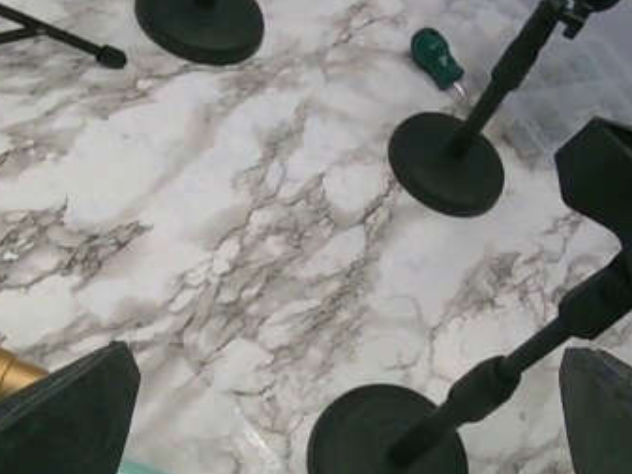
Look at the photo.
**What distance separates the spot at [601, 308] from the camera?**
approximately 29.6 centimetres

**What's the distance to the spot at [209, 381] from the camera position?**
approximately 47.2 centimetres

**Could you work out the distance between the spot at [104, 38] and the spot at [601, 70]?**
approximately 49.5 centimetres

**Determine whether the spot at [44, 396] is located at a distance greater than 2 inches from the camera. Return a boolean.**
true

